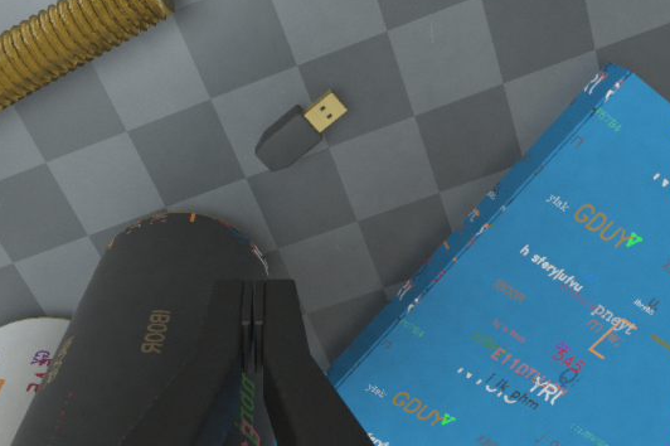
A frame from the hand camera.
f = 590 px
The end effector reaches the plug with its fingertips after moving thirteen millimetres to the right, twenty-five millimetres up and sixty-one millimetres forward.
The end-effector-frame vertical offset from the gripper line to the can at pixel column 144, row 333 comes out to eleven millimetres down.
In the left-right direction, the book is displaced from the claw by one hundred four millimetres to the right.
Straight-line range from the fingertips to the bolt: ninety-eight millimetres.
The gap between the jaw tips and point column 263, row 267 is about sixty-eight millimetres.
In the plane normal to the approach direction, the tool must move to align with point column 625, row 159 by one hundred twenty-two millimetres to the right and fifteen millimetres up.
